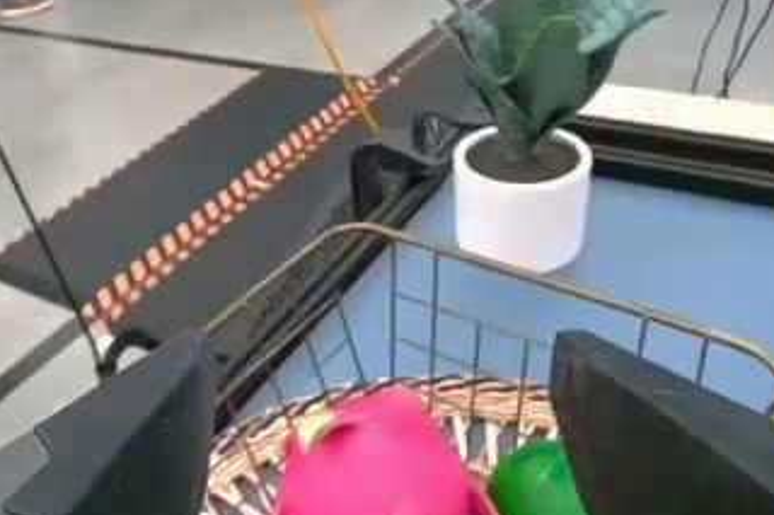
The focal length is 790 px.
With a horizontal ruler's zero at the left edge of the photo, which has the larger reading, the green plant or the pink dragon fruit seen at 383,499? The green plant.
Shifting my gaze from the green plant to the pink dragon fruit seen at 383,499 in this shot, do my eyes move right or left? Left.
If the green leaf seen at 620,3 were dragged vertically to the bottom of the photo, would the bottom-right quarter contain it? Yes.
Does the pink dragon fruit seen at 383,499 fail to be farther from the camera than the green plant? Yes.
